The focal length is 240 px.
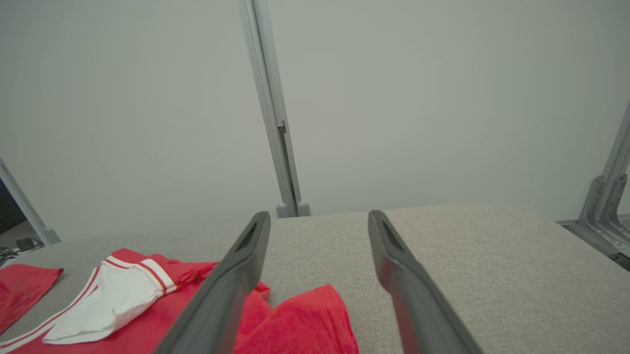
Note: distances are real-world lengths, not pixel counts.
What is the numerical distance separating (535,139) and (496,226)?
483mm

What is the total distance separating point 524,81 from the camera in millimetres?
596

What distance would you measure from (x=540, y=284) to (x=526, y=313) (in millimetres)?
52

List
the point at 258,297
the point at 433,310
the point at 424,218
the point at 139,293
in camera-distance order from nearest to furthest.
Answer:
the point at 433,310
the point at 258,297
the point at 139,293
the point at 424,218

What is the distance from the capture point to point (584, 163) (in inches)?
26.13

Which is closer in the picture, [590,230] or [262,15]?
[262,15]

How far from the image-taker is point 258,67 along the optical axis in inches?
25.14

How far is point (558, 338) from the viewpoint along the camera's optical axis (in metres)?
0.205

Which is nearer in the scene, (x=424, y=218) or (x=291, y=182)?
(x=424, y=218)

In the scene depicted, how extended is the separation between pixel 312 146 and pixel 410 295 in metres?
0.669

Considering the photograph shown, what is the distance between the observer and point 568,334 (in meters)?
0.205

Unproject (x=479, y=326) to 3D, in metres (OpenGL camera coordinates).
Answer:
(0.154, -0.123, -0.225)

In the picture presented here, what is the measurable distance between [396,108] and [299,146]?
28.8 centimetres

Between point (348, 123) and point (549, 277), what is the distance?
53.7 cm

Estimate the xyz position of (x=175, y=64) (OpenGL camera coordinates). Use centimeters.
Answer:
(-38.1, 35.8, -64.7)

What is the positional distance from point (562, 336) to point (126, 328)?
0.429 m

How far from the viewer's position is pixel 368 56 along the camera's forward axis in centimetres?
60.6

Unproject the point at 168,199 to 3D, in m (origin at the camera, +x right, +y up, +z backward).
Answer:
(-0.504, -0.013, -0.825)

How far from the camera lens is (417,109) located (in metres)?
0.649

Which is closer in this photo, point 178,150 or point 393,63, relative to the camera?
point 393,63

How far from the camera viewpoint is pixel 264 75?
2.141ft

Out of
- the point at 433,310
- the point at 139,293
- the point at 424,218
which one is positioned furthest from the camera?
the point at 424,218

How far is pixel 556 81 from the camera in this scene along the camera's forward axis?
58.8 cm
